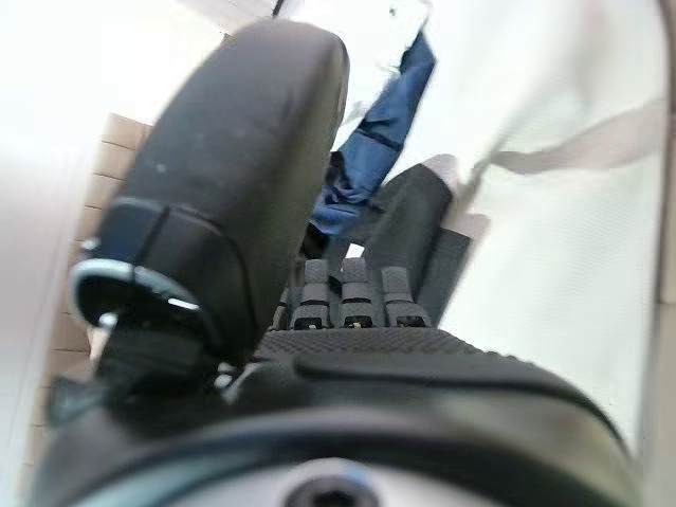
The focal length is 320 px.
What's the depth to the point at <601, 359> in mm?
Approx. 302 mm.
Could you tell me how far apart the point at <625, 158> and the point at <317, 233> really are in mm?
Approx. 329 mm.
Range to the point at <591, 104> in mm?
Approx. 339 mm.
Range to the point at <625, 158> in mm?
Approx. 331 mm.
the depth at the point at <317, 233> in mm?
Approx. 429 mm.
